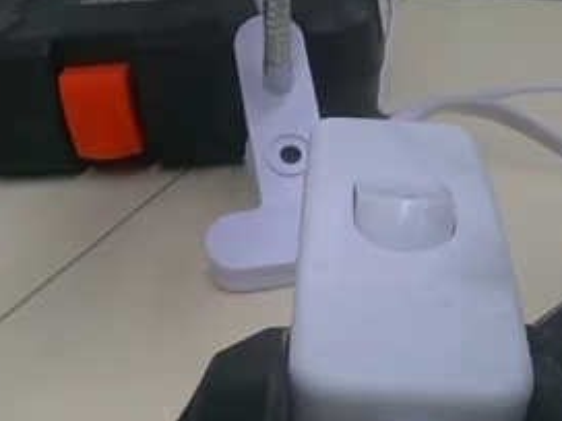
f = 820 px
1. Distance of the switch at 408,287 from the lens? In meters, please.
Around 0.090 m.
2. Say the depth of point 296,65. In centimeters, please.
It's 30.5 cm away.
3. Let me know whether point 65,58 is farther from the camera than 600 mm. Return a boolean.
false
